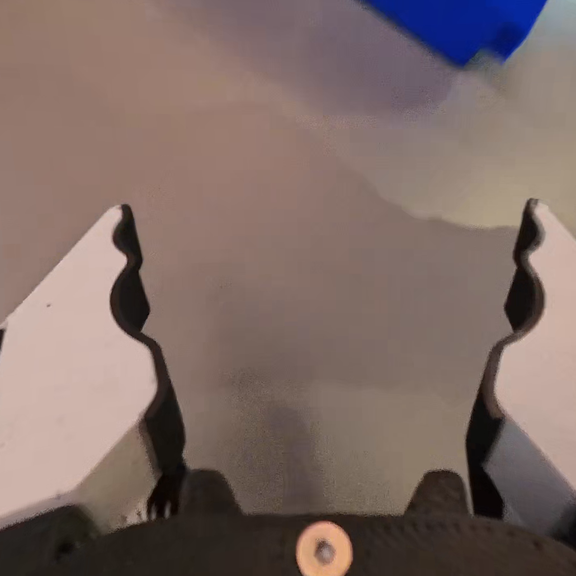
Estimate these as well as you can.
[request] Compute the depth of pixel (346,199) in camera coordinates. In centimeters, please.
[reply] 25.1 cm.
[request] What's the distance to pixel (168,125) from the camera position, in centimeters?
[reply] 23.4 cm.
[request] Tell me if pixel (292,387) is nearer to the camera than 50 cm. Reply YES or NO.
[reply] YES.
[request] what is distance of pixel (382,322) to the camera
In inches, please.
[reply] 9.2 in.
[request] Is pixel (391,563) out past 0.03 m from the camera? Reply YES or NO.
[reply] YES.
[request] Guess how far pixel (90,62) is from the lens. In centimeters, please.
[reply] 23.2 cm.
